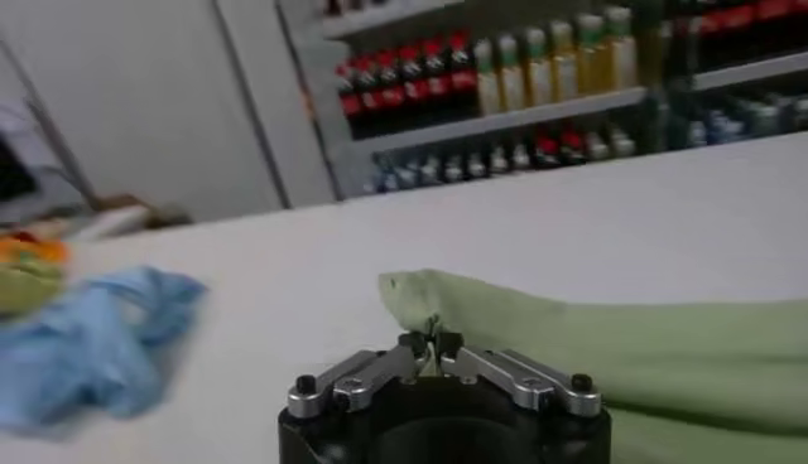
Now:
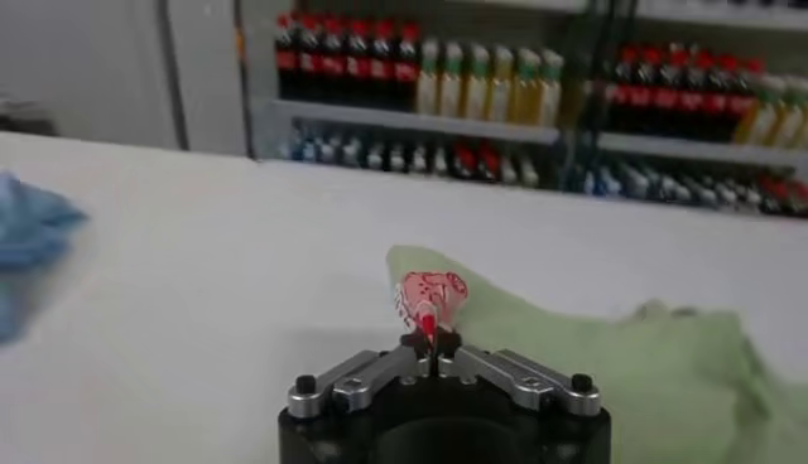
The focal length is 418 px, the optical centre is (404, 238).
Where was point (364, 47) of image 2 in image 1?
[418, 69]
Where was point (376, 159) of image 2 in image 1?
[455, 171]
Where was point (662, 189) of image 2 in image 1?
[797, 114]
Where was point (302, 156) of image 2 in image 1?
[385, 188]
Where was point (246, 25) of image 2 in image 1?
[310, 85]
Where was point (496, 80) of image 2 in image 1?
[558, 56]
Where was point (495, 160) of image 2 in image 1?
[579, 138]
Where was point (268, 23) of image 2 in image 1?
[329, 77]
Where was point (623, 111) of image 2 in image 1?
[718, 41]
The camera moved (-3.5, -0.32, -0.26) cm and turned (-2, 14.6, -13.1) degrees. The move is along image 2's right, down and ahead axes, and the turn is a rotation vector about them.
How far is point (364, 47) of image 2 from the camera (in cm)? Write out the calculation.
Match in image 1: (418, 69)
Lens distortion: small
With the camera's turn undone = (418, 69) rotated by (2, -14.6, 13.1) degrees = (352, 45)
Parallax in x = 352 - 364 = -12 px
Pixels from centre = 352 - 404 = -52 px
Depth = (focal length · move right - pixels from centre · move ahead) / parallax = (418 · (-3.5) - (-52) · (-0.26)) / (-12) = (-1463 - 13.52) / (-12) = -1476.52 / (-12) = 123.0 cm
